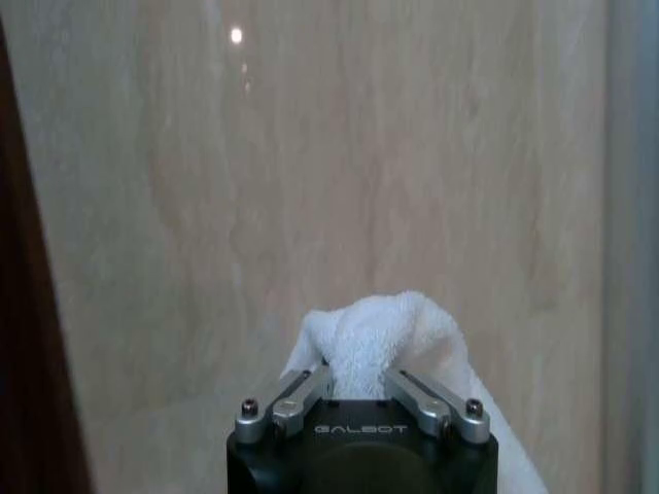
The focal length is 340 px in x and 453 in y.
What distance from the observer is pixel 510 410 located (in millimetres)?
329

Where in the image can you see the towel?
[376,336]
